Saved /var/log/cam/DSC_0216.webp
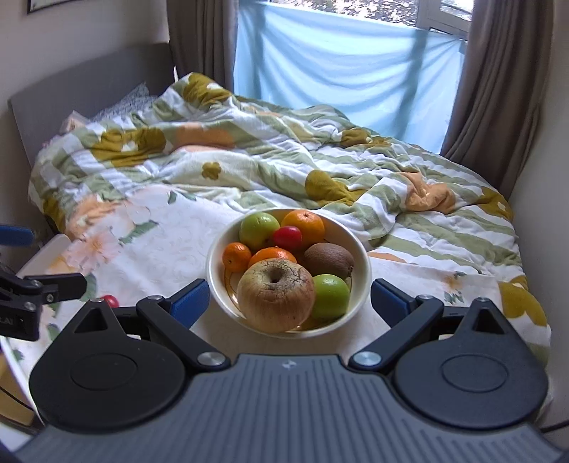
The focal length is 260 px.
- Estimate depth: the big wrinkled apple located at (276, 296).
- 20.8 centimeters
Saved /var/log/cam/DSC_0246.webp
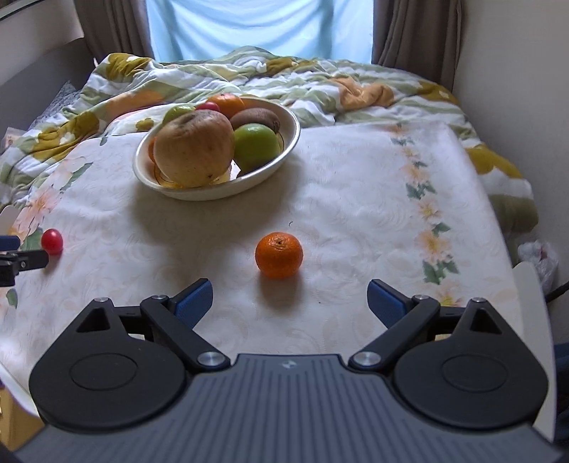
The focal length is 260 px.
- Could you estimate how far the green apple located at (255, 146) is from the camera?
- 23.8 centimeters
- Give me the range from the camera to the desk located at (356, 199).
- 24.9 centimeters
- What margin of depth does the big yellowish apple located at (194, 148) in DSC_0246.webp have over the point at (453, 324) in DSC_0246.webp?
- 11.1 centimeters
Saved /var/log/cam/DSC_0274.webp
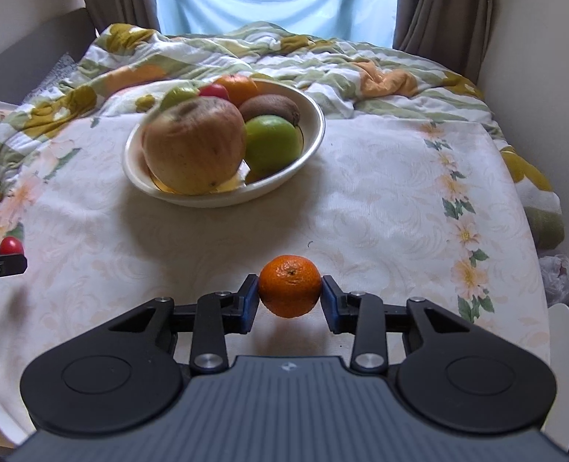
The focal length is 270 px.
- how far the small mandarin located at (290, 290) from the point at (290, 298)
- 0.4 centimeters
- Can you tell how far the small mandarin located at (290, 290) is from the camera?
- 12.1 centimeters
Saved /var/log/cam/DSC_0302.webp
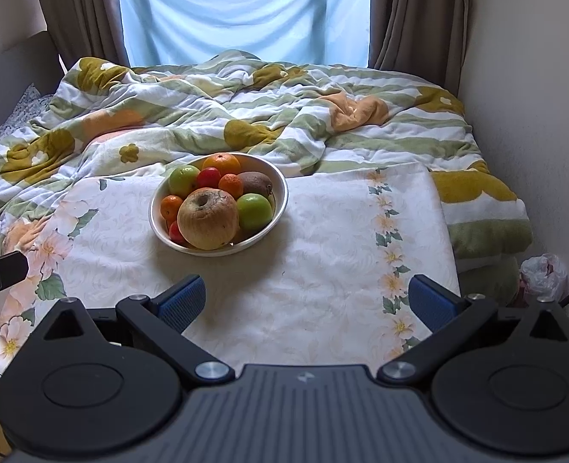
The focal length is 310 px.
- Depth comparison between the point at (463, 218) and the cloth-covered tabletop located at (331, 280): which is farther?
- the point at (463, 218)
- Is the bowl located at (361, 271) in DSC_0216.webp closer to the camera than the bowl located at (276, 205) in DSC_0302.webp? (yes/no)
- yes
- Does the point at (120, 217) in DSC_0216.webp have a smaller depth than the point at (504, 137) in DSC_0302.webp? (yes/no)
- yes
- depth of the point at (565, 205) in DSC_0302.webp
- 56.2 centimeters
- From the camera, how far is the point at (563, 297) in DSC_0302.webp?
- 55.5 centimeters
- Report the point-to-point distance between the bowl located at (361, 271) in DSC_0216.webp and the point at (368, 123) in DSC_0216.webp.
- 126.4 centimeters
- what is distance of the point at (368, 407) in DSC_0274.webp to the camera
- 4.3 centimeters
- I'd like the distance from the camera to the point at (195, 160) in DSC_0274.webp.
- 15.2 centimeters
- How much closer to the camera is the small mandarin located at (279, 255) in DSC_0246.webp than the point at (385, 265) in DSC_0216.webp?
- 18.6 centimeters
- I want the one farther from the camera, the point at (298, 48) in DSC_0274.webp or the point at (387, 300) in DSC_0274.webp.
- the point at (298, 48) in DSC_0274.webp
